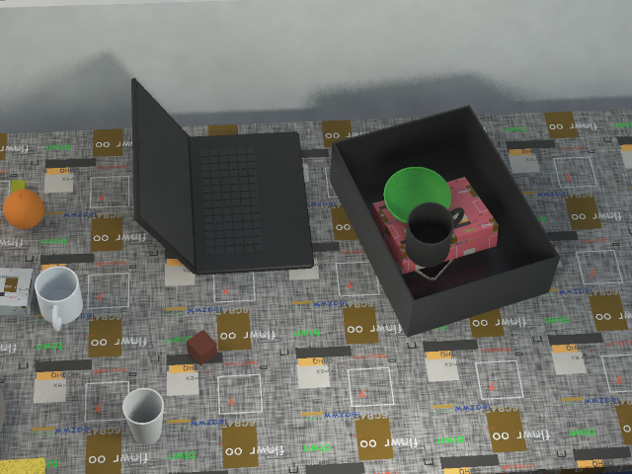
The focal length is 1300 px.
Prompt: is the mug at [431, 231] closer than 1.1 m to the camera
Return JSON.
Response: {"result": false}

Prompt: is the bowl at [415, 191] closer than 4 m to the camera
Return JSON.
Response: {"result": true}

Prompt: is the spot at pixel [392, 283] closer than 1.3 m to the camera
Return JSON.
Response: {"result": false}

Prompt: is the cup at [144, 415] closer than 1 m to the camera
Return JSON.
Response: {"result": false}

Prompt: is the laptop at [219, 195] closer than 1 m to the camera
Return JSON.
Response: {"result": false}

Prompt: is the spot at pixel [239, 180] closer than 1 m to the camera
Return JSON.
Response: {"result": false}

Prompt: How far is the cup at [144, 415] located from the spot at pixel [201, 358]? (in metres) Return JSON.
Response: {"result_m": 0.15}

